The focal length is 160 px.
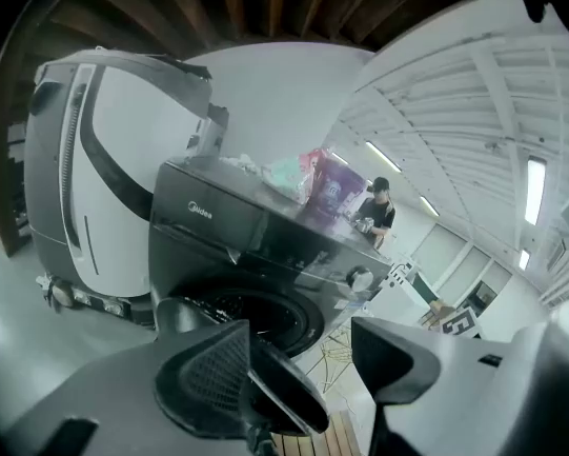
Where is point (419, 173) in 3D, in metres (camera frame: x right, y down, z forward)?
(3.281, -1.451, 3.081)

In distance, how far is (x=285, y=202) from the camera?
14.67 inches

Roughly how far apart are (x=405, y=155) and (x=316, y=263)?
4.10 m

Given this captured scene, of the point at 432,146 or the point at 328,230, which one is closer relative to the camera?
the point at 328,230

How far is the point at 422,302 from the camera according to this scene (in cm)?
207.7

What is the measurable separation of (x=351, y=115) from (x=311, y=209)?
366.1 cm

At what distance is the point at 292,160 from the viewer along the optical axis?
42.2cm

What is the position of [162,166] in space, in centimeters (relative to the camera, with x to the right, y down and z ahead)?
(-21.3, -10.9, 23.9)

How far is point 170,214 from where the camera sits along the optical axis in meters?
0.26

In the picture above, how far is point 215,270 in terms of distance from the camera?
1.005 ft

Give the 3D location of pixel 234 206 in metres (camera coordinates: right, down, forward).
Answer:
(-0.085, -0.036, 0.264)

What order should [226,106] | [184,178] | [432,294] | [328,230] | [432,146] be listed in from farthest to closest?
1. [432,294]
2. [432,146]
3. [226,106]
4. [328,230]
5. [184,178]

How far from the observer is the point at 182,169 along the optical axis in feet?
0.82

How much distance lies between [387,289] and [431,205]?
141.60 inches

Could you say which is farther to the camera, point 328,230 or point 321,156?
point 321,156

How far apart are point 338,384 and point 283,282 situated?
52.51 inches

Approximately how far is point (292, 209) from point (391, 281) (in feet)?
10.17

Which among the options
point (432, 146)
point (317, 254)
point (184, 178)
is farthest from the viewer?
point (432, 146)

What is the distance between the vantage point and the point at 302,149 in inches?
61.86

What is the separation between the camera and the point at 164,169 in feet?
0.78

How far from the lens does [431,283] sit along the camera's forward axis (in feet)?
12.58

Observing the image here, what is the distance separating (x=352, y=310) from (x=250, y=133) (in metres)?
1.59
